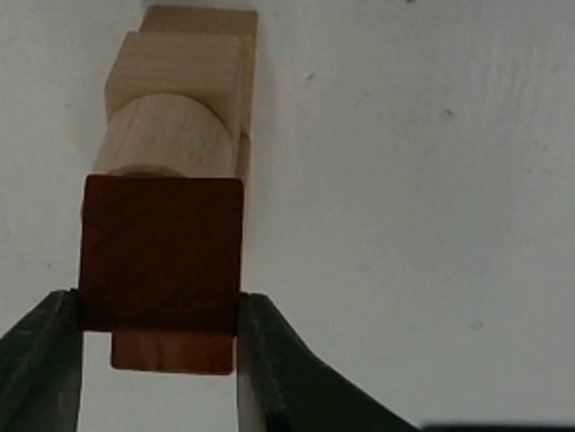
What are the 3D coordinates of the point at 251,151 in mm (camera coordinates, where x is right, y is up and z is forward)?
(-12, 20, 235)

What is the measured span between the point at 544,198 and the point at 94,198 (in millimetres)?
154

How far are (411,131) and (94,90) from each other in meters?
0.095

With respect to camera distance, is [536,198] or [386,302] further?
[386,302]

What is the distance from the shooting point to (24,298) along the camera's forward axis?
273 mm

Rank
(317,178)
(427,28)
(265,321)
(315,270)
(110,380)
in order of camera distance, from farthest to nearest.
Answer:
(110,380)
(315,270)
(317,178)
(427,28)
(265,321)

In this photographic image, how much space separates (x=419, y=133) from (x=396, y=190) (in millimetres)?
21

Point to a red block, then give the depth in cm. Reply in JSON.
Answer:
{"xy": [165, 260], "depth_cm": 14.6}

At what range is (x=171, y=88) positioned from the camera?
17.3 centimetres

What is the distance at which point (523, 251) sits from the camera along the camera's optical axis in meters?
0.259

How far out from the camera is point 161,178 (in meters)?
0.146

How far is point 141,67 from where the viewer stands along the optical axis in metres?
0.177

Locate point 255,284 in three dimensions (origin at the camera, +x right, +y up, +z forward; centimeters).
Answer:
(-1.2, -2.4, 26.8)

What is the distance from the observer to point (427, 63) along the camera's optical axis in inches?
8.61

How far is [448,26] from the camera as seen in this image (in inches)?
8.37

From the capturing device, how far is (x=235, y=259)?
0.484ft

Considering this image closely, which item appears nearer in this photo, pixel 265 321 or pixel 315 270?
pixel 265 321

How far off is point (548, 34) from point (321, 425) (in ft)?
0.540
